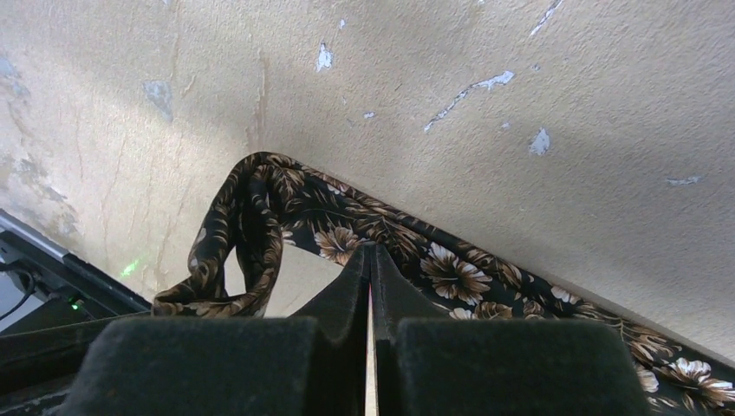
Prompt: distance from camera to the spot at (x=47, y=283)?
Response: Around 30.5 cm.

Prompt: Quick one: the spot at (x=711, y=94) nearer the lens than the spot at (x=78, y=313)?
Response: Yes.

Prompt: Tell me how far into the scene the spot at (x=632, y=133) sits, measured from the camera.
Response: Around 9.7 cm.

Prompt: If I'm looking through this camera, how far away is the spot at (x=144, y=230)?
Response: Around 22.4 cm.

Prompt: How far is the spot at (x=582, y=311) from me, looking through this camera?
Response: Around 12.5 cm.

Prompt: Please verify whether the lens is less than 9 cm from the spot at (x=524, y=314).
Response: No.

